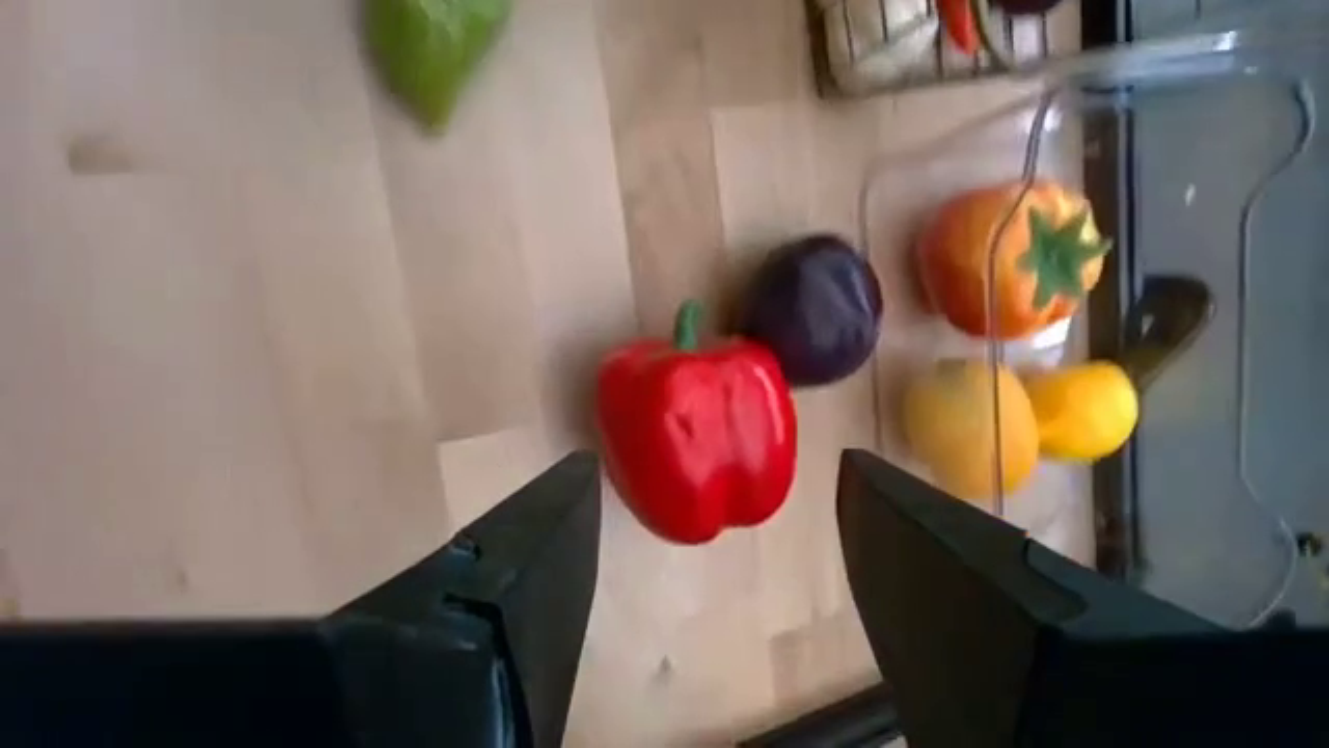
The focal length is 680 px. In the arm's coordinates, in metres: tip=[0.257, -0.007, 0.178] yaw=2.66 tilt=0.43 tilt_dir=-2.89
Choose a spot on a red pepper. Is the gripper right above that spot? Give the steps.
Red pepper: at (696, 435)
Where the gripper would land: (541, 388)
Offset right in the image ≈ 0.044 m
Offset up in the image ≈ -0.012 m
Image right, in the arm's axes = (cos(yaw), sin(yaw)) = (cos(2.66), sin(2.66)) = (-0.886, 0.463)
Image up, in the arm's axes = (-sin(yaw), cos(yaw)) = (-0.463, -0.886)
Move = offset right × image right + offset up × image up = 0.044 × (-0.886, 0.463) + (-0.012) × (-0.463, -0.886) = (-0.033, 0.031) m
New position = tip + move = (0.257, -0.007) + (-0.033, 0.031) = (0.224, 0.024) m
Distance to move = √((-0.033)² + 0.031²) = 0.045 m
Lined up (within 0.02 m)? 0.045 ≥ 0.02, so no
